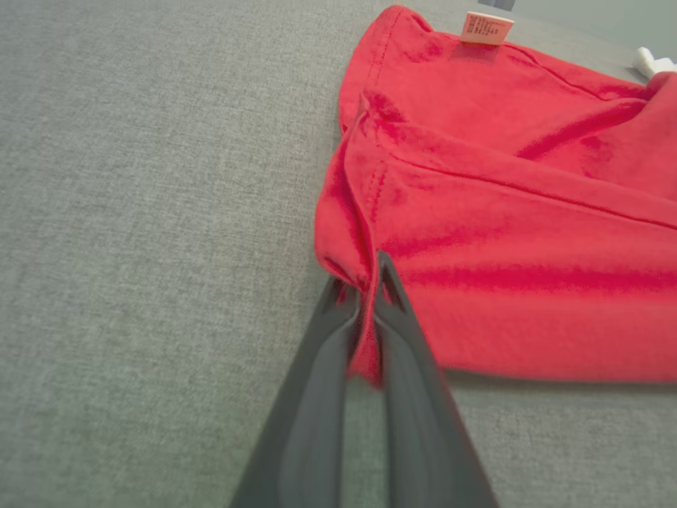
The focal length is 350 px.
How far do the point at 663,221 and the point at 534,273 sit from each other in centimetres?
7.6

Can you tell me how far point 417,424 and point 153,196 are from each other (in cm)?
11.5

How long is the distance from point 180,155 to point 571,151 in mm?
185

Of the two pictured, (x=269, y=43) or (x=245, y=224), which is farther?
(x=269, y=43)

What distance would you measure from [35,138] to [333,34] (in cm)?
16.3

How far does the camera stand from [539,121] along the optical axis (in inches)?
6.84

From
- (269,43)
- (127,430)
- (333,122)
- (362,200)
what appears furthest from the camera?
(269,43)

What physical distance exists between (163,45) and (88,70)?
39 mm

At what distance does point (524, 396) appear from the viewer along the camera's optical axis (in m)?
0.11

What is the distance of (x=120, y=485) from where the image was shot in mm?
89

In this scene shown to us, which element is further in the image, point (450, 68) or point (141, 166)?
point (450, 68)

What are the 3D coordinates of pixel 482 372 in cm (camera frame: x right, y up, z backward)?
(4.8, -3.9, -11.3)

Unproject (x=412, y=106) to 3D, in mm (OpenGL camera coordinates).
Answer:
(37, 74, -166)

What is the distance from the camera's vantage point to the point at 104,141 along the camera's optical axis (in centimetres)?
13.5

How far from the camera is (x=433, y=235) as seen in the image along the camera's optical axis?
12.3cm

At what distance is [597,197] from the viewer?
143 mm

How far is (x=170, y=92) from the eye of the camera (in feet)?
0.51

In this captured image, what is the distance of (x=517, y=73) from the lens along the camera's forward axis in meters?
0.20

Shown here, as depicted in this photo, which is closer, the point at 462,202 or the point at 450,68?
the point at 462,202

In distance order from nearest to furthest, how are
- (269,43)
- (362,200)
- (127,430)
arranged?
1. (127,430)
2. (362,200)
3. (269,43)

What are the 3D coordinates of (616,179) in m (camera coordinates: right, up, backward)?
(0.136, 0.036, -0.157)

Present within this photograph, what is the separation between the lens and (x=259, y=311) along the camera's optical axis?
11.1 centimetres

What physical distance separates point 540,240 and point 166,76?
18.1cm
